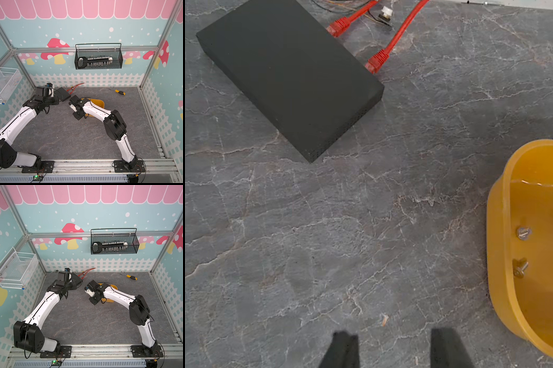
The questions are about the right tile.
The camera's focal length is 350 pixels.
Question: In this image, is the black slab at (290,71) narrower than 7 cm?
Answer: No.

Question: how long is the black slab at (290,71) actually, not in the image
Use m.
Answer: 0.161

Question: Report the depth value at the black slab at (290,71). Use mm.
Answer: 337

